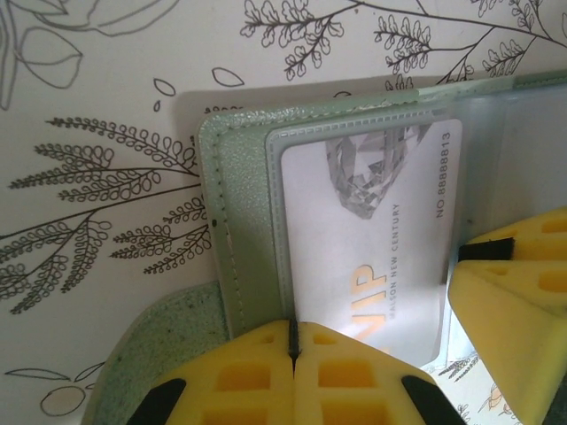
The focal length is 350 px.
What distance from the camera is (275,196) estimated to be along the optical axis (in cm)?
8.1

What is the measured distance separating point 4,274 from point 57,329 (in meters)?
0.02

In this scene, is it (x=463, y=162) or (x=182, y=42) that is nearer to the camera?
(x=182, y=42)

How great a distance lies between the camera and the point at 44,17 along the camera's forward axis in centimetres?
5.8

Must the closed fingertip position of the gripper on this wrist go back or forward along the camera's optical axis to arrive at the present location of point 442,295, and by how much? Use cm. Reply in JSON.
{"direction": "forward", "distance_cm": 2.0}

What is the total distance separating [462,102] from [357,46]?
0.119ft

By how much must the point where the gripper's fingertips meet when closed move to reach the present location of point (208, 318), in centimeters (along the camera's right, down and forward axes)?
(-2.1, -0.8, -0.8)

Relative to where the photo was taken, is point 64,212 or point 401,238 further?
point 401,238

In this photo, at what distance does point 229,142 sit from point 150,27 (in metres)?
0.03

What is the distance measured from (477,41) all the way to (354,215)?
0.210 ft

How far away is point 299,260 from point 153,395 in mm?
44

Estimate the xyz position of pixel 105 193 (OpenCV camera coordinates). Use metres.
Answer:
(-0.037, -0.004, 0.070)

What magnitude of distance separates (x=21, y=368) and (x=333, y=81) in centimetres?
9.4

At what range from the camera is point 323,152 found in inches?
3.23

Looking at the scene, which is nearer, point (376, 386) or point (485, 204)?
point (376, 386)

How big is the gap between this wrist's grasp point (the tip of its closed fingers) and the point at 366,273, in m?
0.03

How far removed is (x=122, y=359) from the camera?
80 mm

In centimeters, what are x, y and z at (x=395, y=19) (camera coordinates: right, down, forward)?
(2.8, -4.9, 8.6)

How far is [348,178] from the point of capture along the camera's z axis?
0.09m

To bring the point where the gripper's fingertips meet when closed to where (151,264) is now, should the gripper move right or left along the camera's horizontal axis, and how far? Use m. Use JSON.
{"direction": "left", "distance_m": 0.032}

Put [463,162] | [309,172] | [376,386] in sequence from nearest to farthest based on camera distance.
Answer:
[376,386] < [309,172] < [463,162]

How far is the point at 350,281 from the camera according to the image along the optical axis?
0.10m

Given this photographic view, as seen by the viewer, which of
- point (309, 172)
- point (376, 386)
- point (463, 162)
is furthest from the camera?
point (463, 162)

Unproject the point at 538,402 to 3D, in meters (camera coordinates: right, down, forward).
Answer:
(0.057, 0.043, 0.077)

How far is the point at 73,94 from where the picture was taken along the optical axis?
6.3 cm

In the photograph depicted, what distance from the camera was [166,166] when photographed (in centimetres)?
7.3

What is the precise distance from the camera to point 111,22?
0.06 meters
